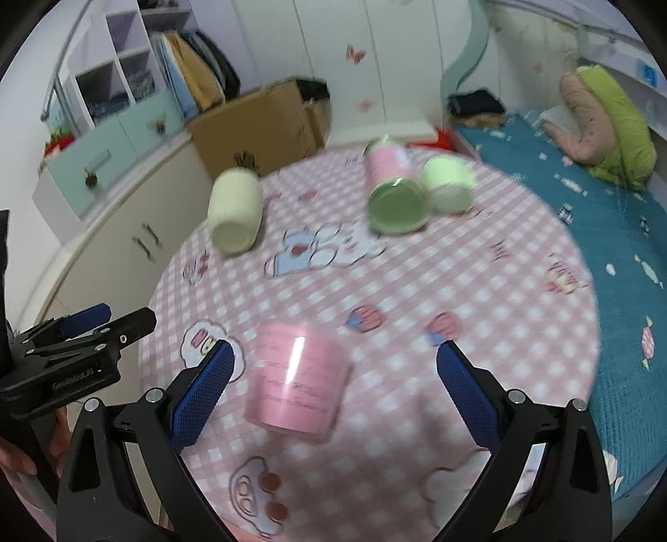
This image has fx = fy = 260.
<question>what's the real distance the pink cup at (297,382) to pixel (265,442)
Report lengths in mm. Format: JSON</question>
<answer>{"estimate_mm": 77}</answer>
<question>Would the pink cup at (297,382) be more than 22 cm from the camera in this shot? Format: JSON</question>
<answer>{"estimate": false}</answer>
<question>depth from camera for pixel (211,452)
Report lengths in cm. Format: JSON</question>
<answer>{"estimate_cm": 15.8}</answer>
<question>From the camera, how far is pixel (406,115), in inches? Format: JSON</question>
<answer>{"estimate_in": 54.0}</answer>
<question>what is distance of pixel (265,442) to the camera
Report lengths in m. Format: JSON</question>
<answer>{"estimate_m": 0.161}</answer>
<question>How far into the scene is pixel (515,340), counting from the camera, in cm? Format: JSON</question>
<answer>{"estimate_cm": 16.4}</answer>
